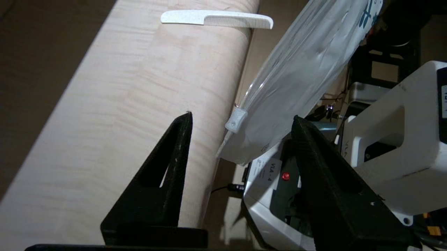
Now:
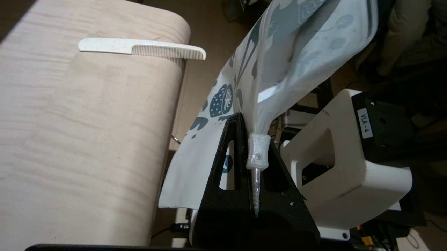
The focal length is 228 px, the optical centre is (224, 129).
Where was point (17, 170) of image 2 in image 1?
[120, 120]
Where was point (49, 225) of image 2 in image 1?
[140, 162]
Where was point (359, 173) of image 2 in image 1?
[430, 155]
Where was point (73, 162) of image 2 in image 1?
[156, 117]
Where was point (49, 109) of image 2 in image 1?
[139, 73]
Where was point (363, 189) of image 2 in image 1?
[431, 172]
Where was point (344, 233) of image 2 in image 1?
[406, 218]
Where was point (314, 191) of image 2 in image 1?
[375, 169]
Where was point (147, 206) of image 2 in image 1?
[211, 160]
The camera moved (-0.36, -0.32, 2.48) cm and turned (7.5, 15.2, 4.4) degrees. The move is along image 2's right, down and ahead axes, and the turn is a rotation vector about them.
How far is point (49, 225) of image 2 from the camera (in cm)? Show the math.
Same point in image 1: (140, 162)
Lens distortion: small
Corrected for the turn = (140, 162) rotated by (-7.5, -15.2, -4.4) degrees = (62, 211)
Parallax in y = 211 - 225 = -14 px
Pixels from centre = 211 - 129 = 82 px
Depth = (focal length · move down - pixels from centre · move ahead) / parallax = (228 · (-0.32) - 82 · 2.48) / (-14) = (-72.96 - 203.36) / (-14) = -276.32 / (-14) = 19.7 cm
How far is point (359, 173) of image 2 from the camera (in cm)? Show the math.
Same point in image 1: (430, 155)
Lens distortion: small
Corrected for the turn = (430, 155) rotated by (-7.5, -15.2, -4.4) degrees = (344, 167)
Parallax in x = 344 - 359 = -15 px
Pixels from centre = 344 - 224 = 120 px
Depth = (focal length · move right - pixels from centre · move ahead) / parallax = (228 · (-0.36) - 120 · 2.48) / (-15) = (-82.08 - 297.6) / (-15) = -379.68 / (-15) = 25.3 cm
